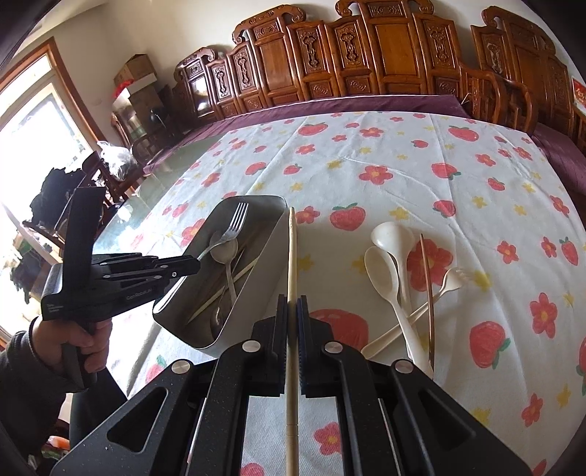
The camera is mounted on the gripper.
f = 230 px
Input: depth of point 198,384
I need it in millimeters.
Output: ~65 mm.
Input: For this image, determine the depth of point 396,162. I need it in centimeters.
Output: ~34.8 cm.
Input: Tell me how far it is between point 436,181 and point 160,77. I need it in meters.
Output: ~2.326 m.
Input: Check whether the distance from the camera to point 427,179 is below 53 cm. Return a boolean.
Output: True
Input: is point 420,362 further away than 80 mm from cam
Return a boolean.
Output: True
